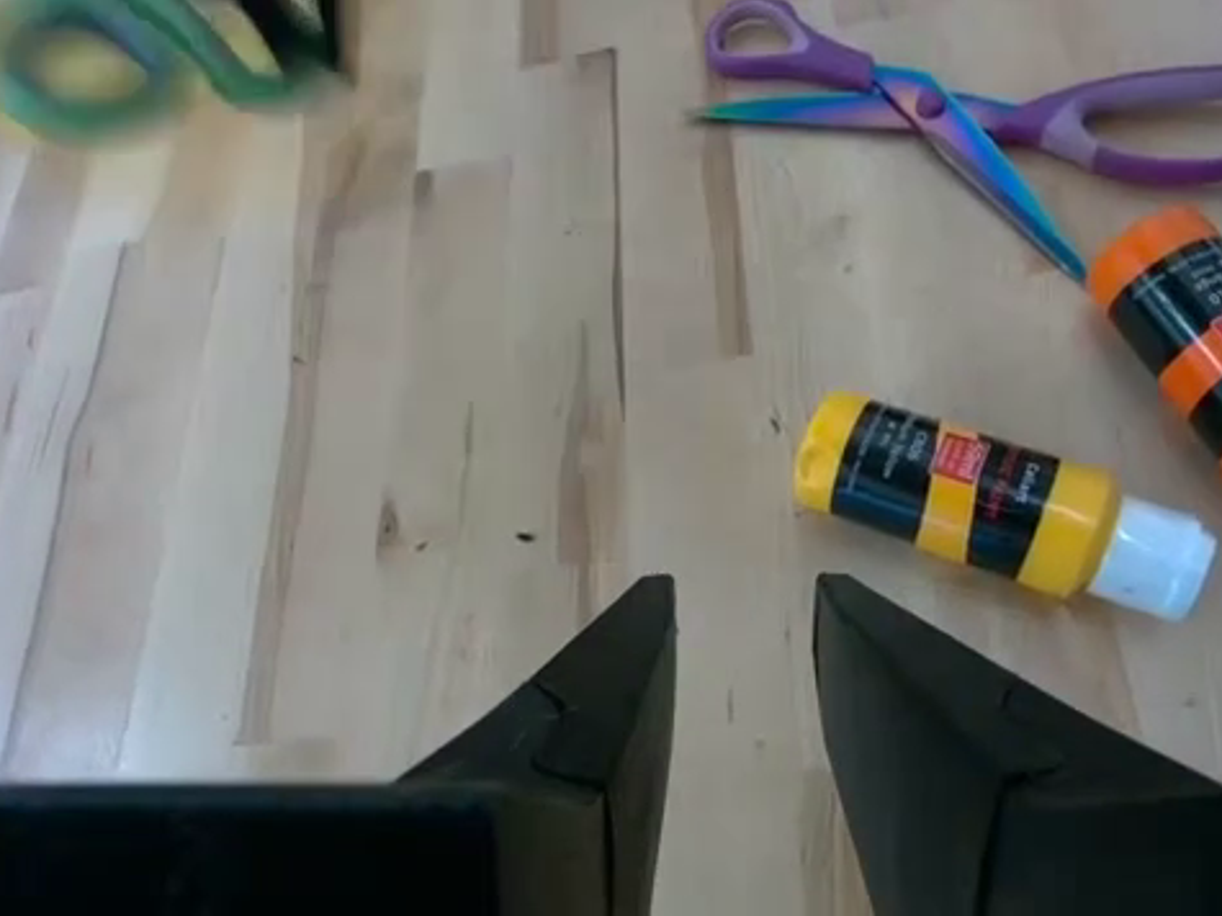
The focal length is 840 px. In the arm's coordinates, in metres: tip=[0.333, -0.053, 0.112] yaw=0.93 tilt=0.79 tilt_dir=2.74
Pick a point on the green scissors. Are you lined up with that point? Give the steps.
Green scissors: pixel (135, 29)
Going straight down, the gripper lands at: (821, 715)
Error right in the image ≈ -0.274 m
Error up in the image ≈ 0.291 m
Image right, in the arm's axes = (cos(yaw), sin(yaw)) = (cos(0.93), sin(0.93)) = (0.598, 0.802)
Image up, in the arm's axes = (-sin(yaw), cos(yaw)) = (-0.802, 0.598)
Move = error right * image right + error up * image up = -0.274 * (0.598, 0.802) + 0.291 * (-0.802, 0.598) = (-0.397, -0.046) m
Target = tip + move = (0.333, -0.053) + (-0.397, -0.046) = (-0.064, -0.099) m
Length of the move = sqrt((-0.397)^2 + (-0.046)^2) = 0.400 m
Lined up (within 0.02 m)? 0.400 >= 0.02, so no
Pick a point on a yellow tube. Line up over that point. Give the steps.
Yellow tube: pixel (1009, 513)
Going straight down, the gripper lands at: (821, 715)
Error right in the image ≈ 0.051 m
Error up in the image ≈ 0.043 m
Image right, in the arm's axes = (cos(yaw), sin(yaw)) = (cos(0.93), sin(0.93)) = (0.598, 0.802)
Image up, in the arm's axes = (-sin(yaw), cos(yaw)) = (-0.802, 0.598)
Move = error right * image right + error up * image up = 0.051 * (0.598, 0.802) + 0.043 * (-0.802, 0.598) = (-0.004, 0.067) m
Target = tip + move = (0.333, -0.053) + (-0.004, 0.067) = (0.329, 0.014) m
Length of the move = sqrt((-0.004)^2 + 0.067^2) = 0.067 m
Already lined up (within 0.02 m)? 0.067 >= 0.02, so no
